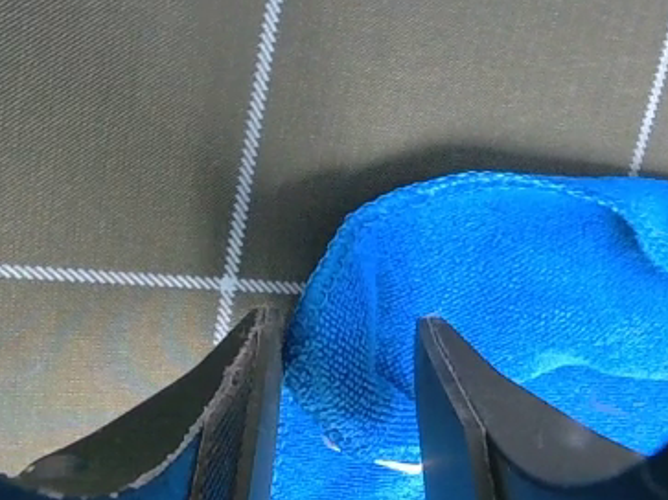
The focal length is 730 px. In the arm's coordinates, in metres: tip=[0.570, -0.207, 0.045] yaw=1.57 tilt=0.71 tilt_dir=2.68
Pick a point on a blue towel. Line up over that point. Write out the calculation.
Blue towel: at (657, 307)
Spot straight below the gripper: (344, 325)
Offset right in the picture: about 0.088 m
Offset up in the picture: about -0.009 m (as if seen from straight overhead; perspective puts the point's pixel above the landing spot)
Picture right, in the arm's axes = (cos(yaw), sin(yaw)) = (cos(1.57), sin(1.57)) = (0.001, 1.000)
Picture up, in the arm's axes = (-sin(yaw), cos(yaw)) = (-1.000, 0.001)
Move = offset right * picture right + offset up * picture up = 0.088 * (0.001, 1.000) + (-0.009) * (-1.000, 0.001) = (0.009, 0.088) m
New position = tip + move = (0.570, -0.207) + (0.009, 0.088) = (0.579, -0.119) m
Length of the move = sqrt(0.009^2 + 0.088^2) = 0.088 m
Lined up already (within 0.02 m)? 0.088 >= 0.02, so no
